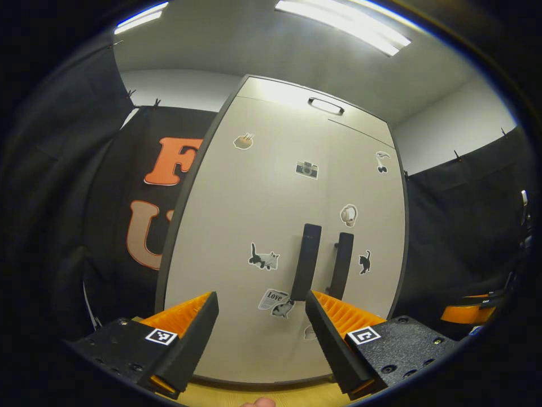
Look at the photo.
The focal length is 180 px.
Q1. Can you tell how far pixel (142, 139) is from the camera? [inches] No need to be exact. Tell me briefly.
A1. Pixel (142, 139) is at a depth of 27 inches.

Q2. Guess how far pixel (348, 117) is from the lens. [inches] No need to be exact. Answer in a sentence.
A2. From the viewpoint of this photo, pixel (348, 117) is 18 inches away.

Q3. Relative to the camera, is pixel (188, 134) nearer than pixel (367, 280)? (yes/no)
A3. no

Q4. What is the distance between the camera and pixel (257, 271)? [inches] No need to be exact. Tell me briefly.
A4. Looking through the camera, pixel (257, 271) is about 10 inches away.

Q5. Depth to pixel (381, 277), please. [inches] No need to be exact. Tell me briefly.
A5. The picture puts pixel (381, 277) at a depth of 12 inches.

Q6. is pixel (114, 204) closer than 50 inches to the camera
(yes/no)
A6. yes

